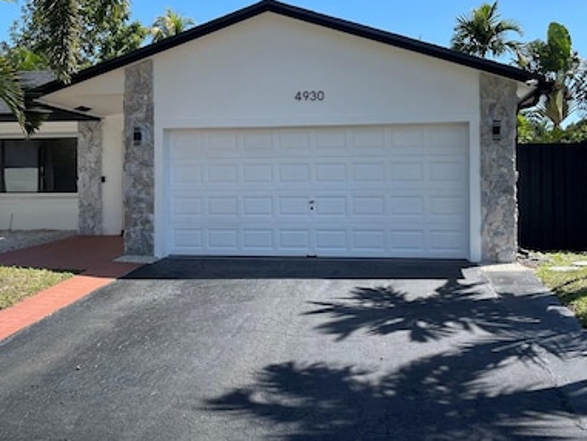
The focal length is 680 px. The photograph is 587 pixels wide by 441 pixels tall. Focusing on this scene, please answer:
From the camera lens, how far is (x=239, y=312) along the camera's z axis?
835 cm

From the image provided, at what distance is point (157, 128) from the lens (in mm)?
12028

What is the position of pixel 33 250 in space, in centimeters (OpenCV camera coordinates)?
(-519, 60, 1336)

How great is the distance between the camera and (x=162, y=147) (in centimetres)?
1207

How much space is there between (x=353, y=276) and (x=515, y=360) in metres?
4.06

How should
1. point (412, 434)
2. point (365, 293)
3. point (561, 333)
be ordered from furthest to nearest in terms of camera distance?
point (365, 293) → point (561, 333) → point (412, 434)

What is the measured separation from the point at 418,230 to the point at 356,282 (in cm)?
238

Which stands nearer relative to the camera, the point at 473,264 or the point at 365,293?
the point at 365,293

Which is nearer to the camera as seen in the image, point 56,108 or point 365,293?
point 365,293

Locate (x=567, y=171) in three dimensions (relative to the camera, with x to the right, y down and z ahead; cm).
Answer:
(545, -98, 1388)

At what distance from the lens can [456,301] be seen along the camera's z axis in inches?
348

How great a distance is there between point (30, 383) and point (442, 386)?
3566 millimetres

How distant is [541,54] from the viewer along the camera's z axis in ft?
94.6

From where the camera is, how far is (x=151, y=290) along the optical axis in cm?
963

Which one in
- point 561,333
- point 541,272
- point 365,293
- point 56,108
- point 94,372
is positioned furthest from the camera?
point 56,108

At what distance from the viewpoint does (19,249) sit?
13559mm

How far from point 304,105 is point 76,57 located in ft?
13.1

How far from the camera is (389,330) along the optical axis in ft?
24.6

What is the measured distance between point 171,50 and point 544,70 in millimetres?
21284

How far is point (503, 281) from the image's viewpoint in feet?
33.1

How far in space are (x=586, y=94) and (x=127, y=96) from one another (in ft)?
122

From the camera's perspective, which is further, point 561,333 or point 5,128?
point 5,128

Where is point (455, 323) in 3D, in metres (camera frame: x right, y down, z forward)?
(1.81, 1.14, 7.81)
